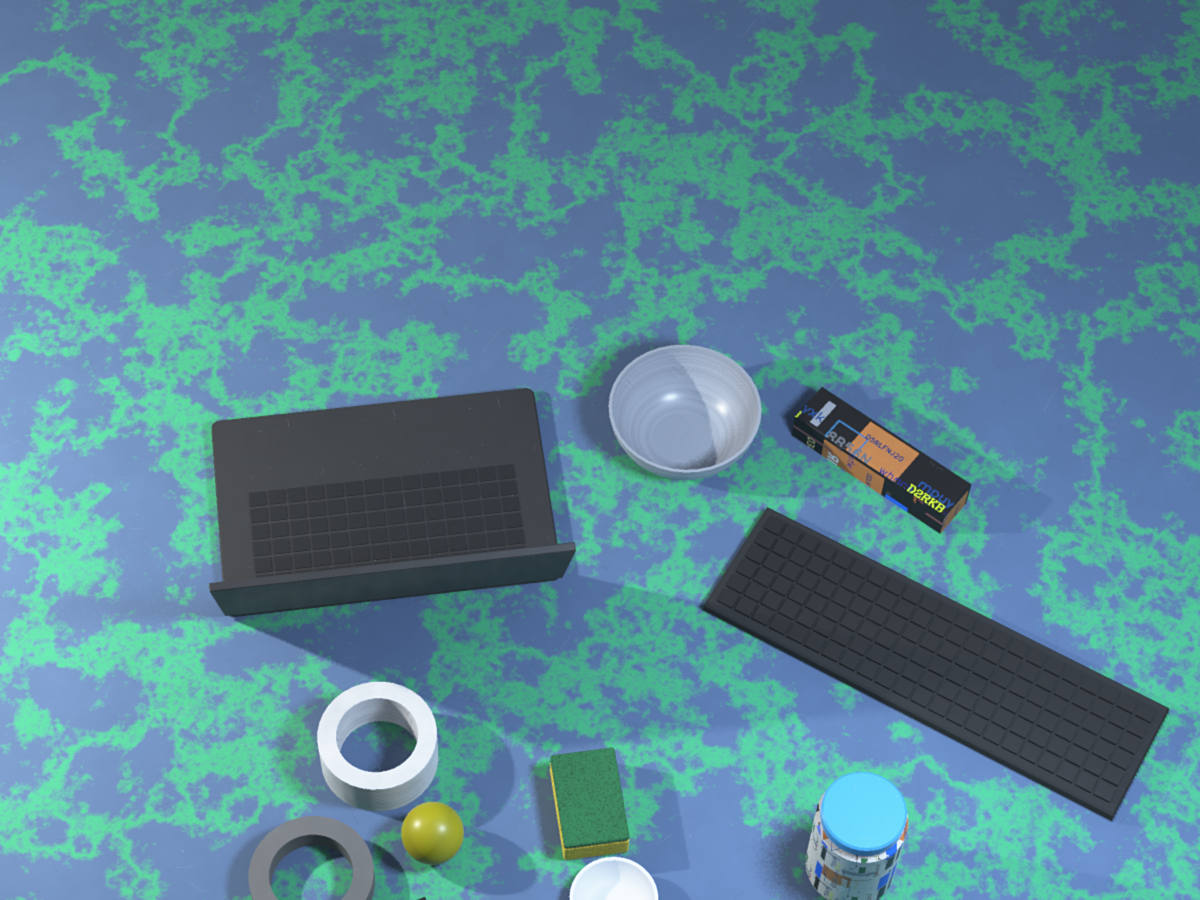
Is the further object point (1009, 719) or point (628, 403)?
point (628, 403)

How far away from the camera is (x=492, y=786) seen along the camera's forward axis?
2.40 meters

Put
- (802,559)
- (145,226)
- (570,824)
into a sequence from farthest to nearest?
(145,226), (802,559), (570,824)

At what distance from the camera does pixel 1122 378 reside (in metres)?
2.67

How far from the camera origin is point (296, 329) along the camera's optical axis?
8.779ft

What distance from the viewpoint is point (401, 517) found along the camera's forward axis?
2.54 metres

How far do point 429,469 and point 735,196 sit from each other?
47.8 cm

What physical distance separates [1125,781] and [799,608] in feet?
1.14

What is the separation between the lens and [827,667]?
8.079ft

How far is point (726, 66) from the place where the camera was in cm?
288.0

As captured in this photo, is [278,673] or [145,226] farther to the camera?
[145,226]

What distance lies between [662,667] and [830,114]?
715mm

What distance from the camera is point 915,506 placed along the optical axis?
2554mm

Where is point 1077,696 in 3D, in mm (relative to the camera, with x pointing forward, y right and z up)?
(2447, 453, -234)

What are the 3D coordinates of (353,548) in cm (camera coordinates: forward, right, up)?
(252.2, -24.1, -9.6)

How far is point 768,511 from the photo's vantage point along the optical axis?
100.52 inches

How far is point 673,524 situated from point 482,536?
19.0 centimetres
